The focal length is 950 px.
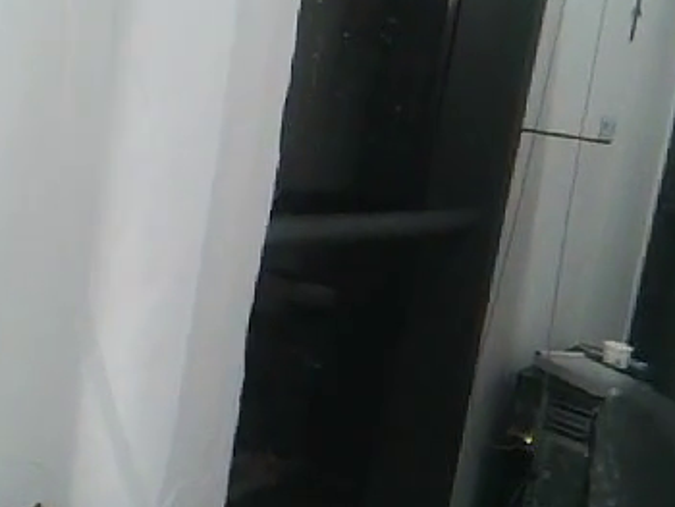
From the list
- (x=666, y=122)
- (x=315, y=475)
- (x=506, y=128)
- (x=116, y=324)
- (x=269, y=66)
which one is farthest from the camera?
(x=666, y=122)

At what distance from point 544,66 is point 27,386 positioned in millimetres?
1843

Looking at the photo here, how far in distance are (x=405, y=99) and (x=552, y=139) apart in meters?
0.383

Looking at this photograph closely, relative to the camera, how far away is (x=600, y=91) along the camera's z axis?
8.580 ft

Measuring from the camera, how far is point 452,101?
2.271m

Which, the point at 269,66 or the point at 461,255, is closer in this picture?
the point at 269,66

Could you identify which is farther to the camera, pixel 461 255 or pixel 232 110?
pixel 461 255

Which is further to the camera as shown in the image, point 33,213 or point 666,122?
point 666,122

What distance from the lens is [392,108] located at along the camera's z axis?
7.606ft

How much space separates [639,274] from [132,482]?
112.79 inches

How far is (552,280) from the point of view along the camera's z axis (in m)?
2.557

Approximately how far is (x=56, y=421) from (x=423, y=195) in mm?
1743

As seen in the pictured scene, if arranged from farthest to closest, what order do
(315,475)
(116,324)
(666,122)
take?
(666,122), (315,475), (116,324)

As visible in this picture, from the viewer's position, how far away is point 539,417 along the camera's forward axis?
240.1 centimetres

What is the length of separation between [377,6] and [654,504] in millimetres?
2314

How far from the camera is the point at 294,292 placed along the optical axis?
2.630 metres

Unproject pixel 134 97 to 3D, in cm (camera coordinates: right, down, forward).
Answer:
(-14.0, -10.7, 63.8)

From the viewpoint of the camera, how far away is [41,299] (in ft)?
2.007

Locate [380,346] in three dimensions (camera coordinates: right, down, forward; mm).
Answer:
(109, 234, 2448)

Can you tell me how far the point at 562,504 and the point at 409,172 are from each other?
0.876 m

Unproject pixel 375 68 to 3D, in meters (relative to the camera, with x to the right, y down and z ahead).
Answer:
(0.093, -0.456, 2.328)

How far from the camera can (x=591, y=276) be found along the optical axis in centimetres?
282.4

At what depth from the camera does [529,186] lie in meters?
2.311
